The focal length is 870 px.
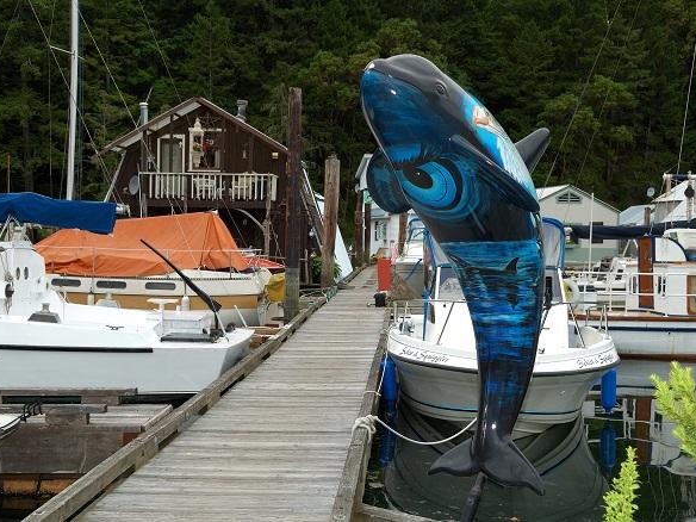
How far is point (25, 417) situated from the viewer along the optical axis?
9.00 m

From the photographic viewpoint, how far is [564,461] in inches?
449

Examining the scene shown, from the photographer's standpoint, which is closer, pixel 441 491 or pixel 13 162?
pixel 441 491

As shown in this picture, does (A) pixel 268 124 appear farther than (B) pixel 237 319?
Yes

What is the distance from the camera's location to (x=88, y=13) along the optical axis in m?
46.5

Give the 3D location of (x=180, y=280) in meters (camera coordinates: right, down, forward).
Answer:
(-3.42, 0.40, 17.76)

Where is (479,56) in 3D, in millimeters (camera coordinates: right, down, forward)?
(8292, -12873, 54938)

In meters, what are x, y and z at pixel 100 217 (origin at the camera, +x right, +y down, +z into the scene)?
(-4.07, -0.72, 14.29)

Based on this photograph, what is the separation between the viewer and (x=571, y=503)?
9935 millimetres

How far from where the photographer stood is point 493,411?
574 centimetres

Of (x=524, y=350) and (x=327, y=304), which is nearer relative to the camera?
(x=524, y=350)

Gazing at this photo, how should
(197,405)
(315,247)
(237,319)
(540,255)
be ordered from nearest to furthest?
(540,255) → (197,405) → (237,319) → (315,247)

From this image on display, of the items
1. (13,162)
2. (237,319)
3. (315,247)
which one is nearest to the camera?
(237,319)

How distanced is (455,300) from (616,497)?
7.93m

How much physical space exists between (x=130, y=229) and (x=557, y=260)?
10747mm

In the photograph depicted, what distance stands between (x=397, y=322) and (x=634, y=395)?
5479mm

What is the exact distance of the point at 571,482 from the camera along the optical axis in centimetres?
1073

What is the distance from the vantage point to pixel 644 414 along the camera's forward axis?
1515 centimetres

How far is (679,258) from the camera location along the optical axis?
22.4m

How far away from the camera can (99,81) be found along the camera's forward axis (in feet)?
142

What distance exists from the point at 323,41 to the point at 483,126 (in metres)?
46.4

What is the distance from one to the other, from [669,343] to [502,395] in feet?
45.2

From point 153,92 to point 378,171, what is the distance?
4371 centimetres
